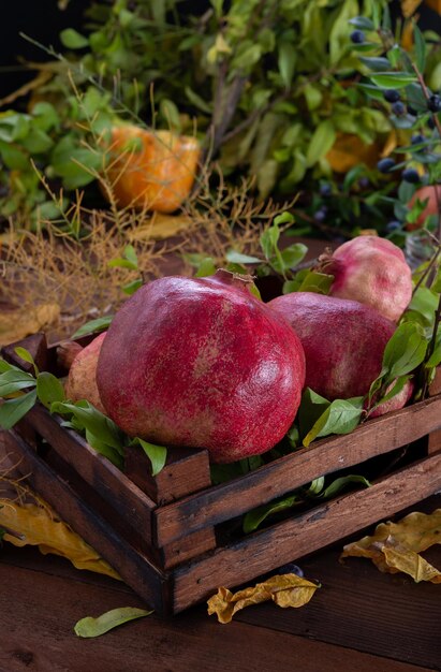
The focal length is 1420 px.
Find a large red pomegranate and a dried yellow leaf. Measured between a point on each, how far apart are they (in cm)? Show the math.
Large red pomegranate: at (202, 367), depth ≈ 67.8 cm
Dried yellow leaf: at (262, 594), depth ≈ 71.8 cm
Gap across the image ≈ 11.9 cm
Depth gap = 71.8 - 67.8 = 4.0 cm
Distance = √(gap across the image² + depth gap²) = √(11.9² + 4.0²) = 12.6 cm
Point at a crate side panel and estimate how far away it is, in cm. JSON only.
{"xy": [91, 526], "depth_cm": 74.7}
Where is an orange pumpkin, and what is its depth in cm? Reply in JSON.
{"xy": [151, 168], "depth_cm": 134.2}
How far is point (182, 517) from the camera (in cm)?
68.3
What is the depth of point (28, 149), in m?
1.306
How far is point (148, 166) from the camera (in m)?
1.325
